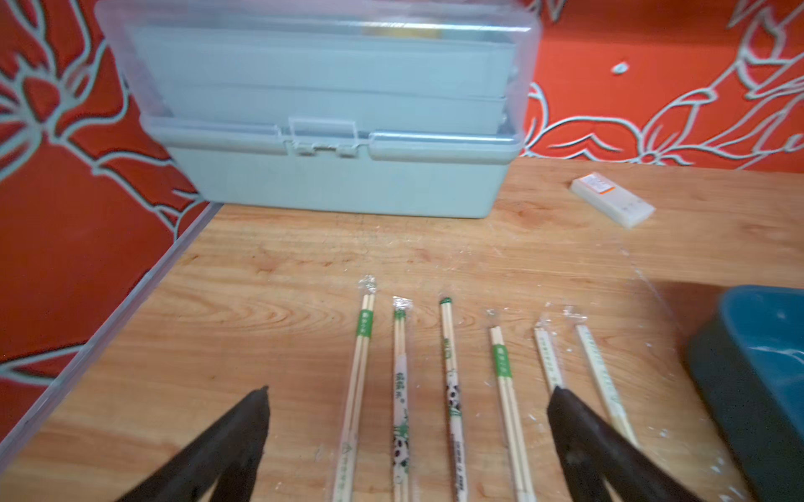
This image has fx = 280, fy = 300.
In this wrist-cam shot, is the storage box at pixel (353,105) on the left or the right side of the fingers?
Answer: left
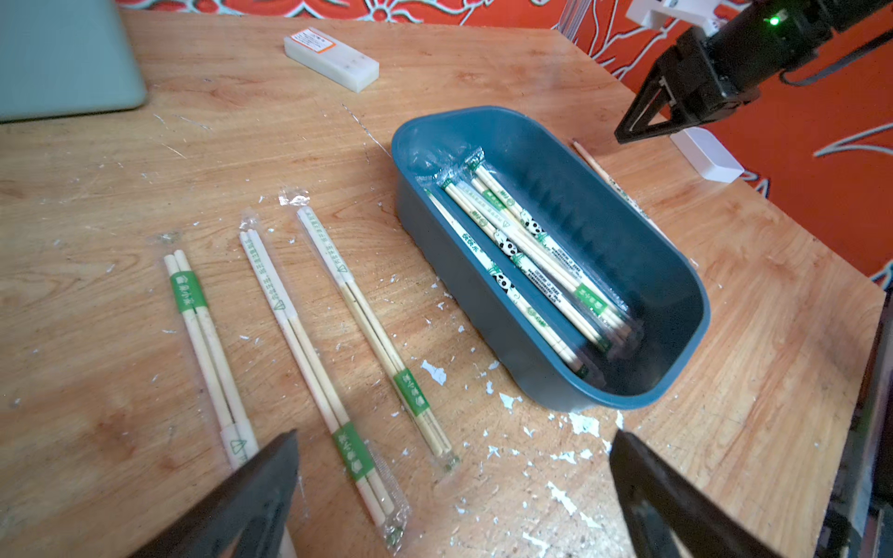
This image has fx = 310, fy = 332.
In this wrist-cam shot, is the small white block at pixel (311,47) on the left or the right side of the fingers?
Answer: left
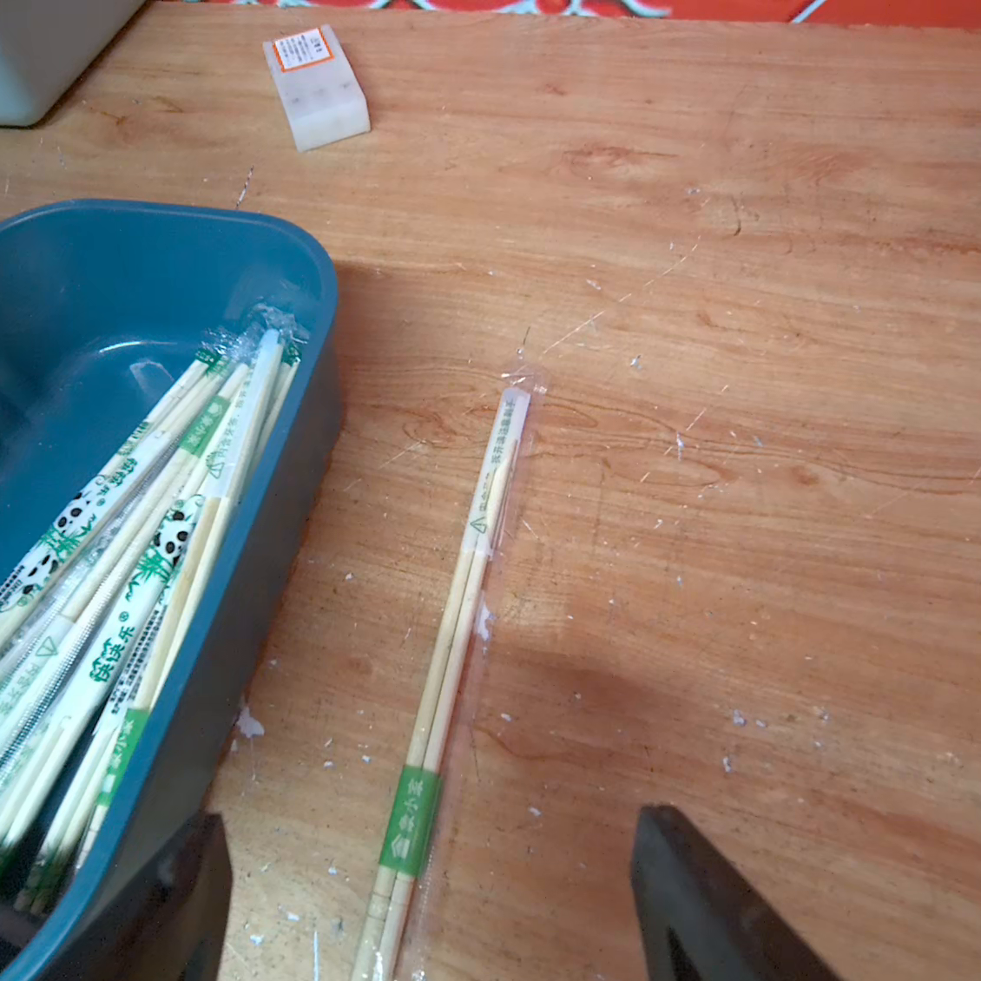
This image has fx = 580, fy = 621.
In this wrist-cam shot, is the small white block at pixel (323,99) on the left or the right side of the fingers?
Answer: left
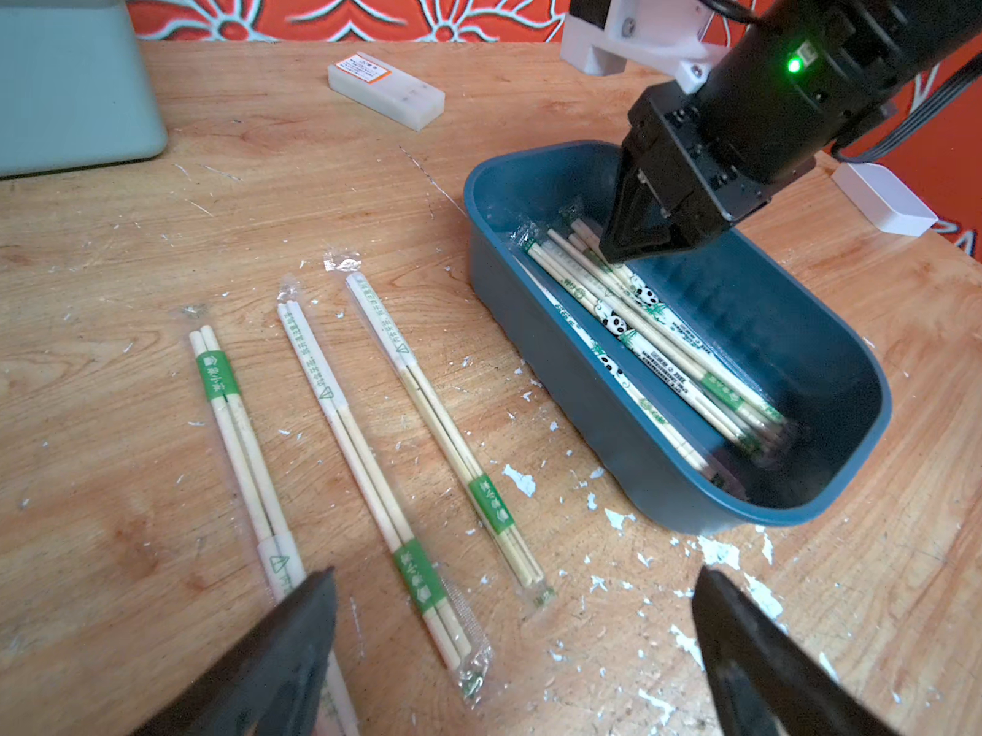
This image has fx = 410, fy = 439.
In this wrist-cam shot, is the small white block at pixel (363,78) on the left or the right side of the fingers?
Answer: left
